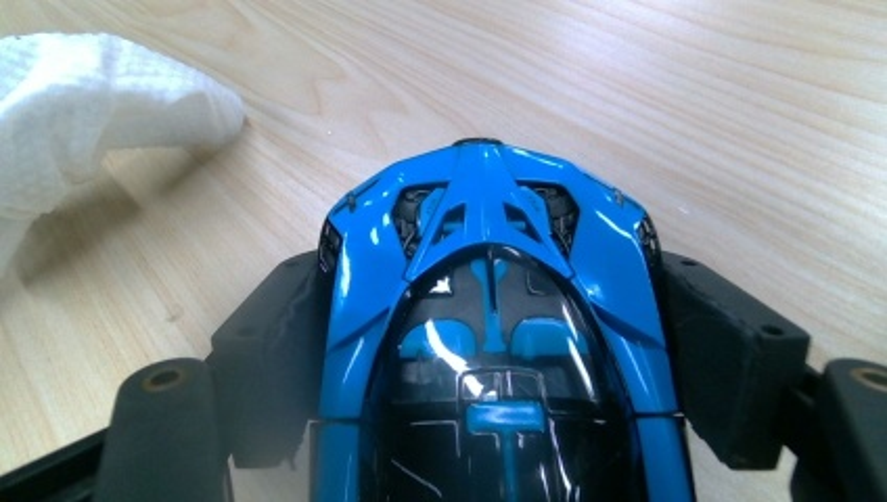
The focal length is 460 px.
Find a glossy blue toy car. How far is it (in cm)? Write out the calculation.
Position in the image: (496, 392)
Opposite edges: (330, 319), (660, 321)
Size in the image = √((660 - 330)² + (321 - 319)²) = 330 px
True size ≈ 5.3 cm
Depth = focal length · true size / size in the image = 460 · 5.3 / 330 = 7.4 cm
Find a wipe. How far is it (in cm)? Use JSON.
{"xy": [97, 95], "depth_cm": 13.2}
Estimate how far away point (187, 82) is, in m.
0.156
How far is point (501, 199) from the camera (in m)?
0.080
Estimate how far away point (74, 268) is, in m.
0.159
